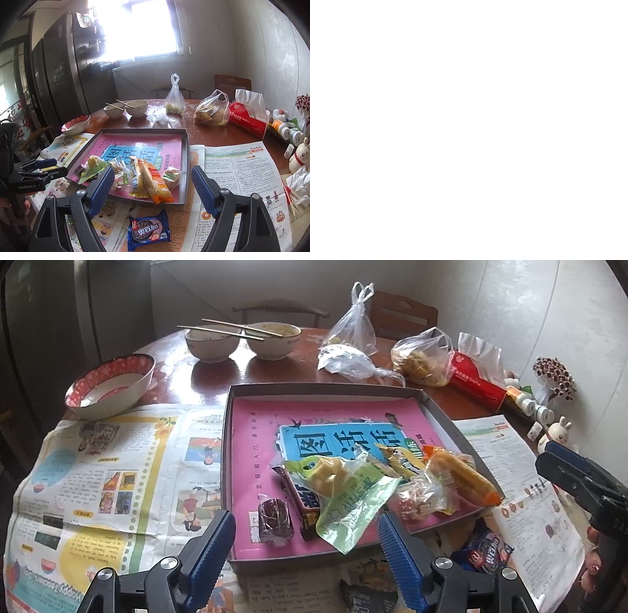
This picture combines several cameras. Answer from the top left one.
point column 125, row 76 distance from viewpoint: 128.7 cm
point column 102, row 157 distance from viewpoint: 32.6 cm
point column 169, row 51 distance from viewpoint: 110.4 cm
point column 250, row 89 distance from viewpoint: 82.5 cm
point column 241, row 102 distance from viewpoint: 35.5 cm
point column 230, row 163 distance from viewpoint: 25.5 cm
